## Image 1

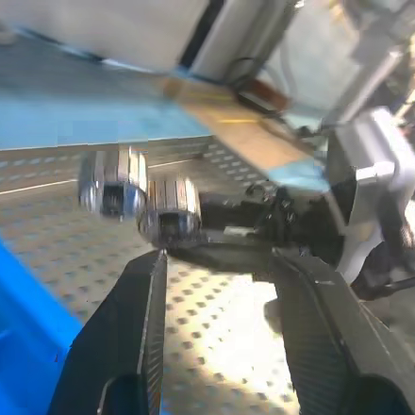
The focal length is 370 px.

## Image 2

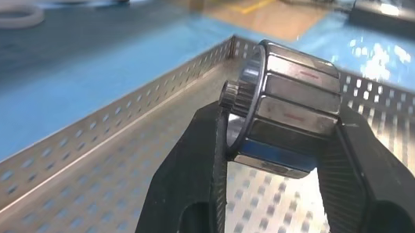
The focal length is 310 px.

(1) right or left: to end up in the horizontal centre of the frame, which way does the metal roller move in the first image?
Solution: right
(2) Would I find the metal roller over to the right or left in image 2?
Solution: right
